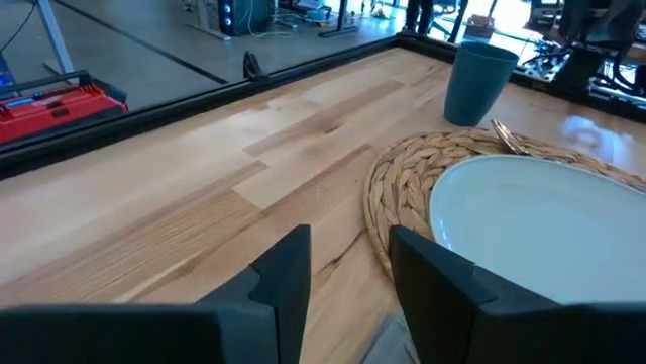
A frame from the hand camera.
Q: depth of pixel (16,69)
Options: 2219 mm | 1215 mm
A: 2219 mm
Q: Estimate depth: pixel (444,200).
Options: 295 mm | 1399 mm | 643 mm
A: 295 mm
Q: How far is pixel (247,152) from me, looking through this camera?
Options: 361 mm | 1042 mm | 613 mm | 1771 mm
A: 361 mm
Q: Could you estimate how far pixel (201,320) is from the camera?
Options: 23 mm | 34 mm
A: 34 mm
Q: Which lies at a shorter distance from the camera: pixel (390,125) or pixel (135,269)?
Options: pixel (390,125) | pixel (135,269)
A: pixel (135,269)
